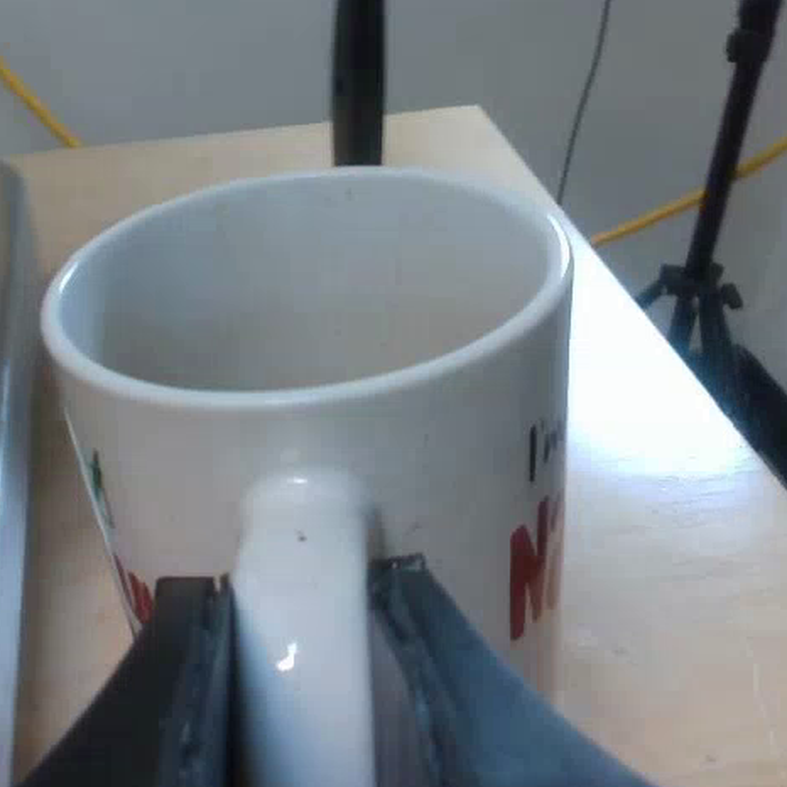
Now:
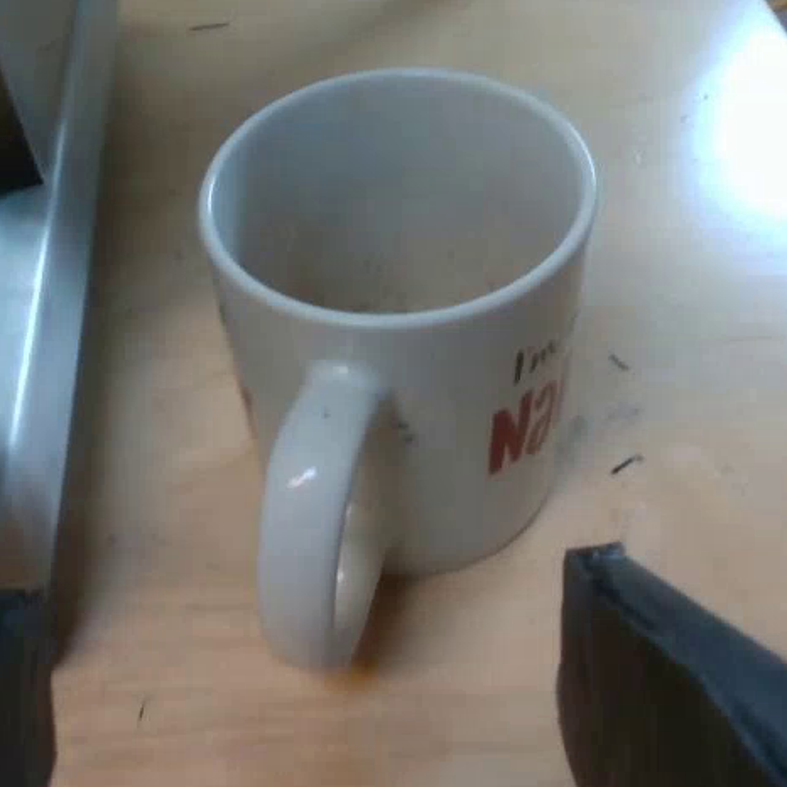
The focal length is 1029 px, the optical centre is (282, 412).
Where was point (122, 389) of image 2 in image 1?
[65, 606]
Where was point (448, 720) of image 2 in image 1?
out of view
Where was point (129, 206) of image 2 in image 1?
[60, 432]
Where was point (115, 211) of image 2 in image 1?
[47, 437]
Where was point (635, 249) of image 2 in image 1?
hidden
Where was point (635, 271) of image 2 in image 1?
hidden
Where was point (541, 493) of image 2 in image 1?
hidden
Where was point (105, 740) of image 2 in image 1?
out of view
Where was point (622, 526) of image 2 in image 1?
hidden
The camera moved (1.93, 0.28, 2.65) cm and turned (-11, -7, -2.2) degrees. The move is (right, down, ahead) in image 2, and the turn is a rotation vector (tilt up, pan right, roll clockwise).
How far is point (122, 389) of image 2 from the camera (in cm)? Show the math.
Match in image 1: (65, 606)
Lens distortion: small
Corrected for the turn = (65, 606) rotated by (11, 7, 2.2) degrees = (193, 399)
Shift in x = 193 - 122 = 71 px
Pixels from centre = 193 - 282 = -89 px
Depth = (focal length · move right - pixels from centre · move ahead) / shift = (1029 · 1.93 - (-89) · 2.65) / 71 = (1985.97 - (-235.85)) / 71 = 2221.82 / 71 = 31.3 cm
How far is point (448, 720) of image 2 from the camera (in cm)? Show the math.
Match in image 1: out of view, so can't triangulate
Depth by eye ≈ 23.7 cm
